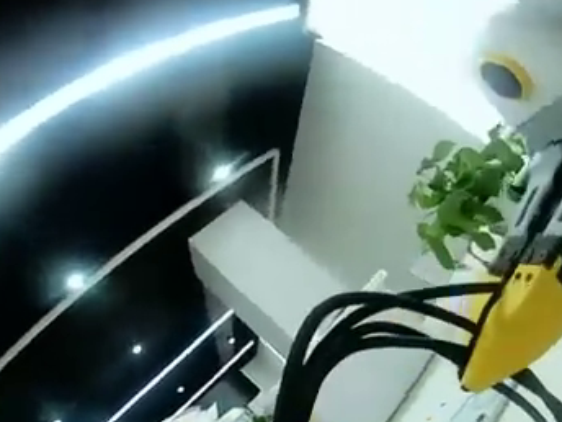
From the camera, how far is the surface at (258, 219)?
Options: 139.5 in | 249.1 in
139.5 in
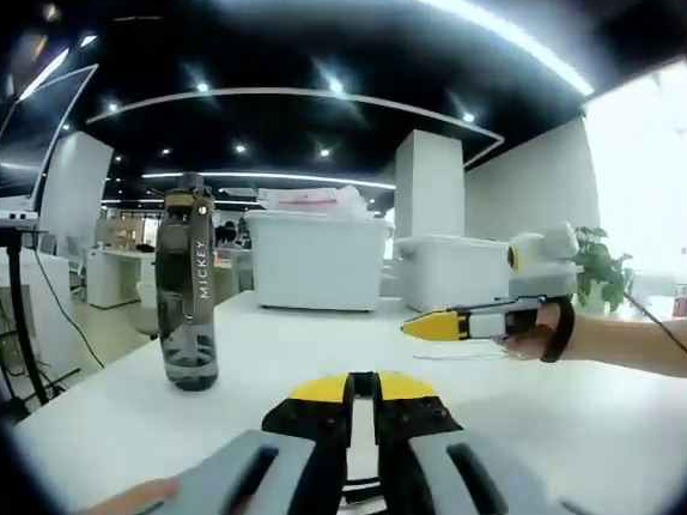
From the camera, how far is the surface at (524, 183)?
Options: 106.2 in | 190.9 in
106.2 in
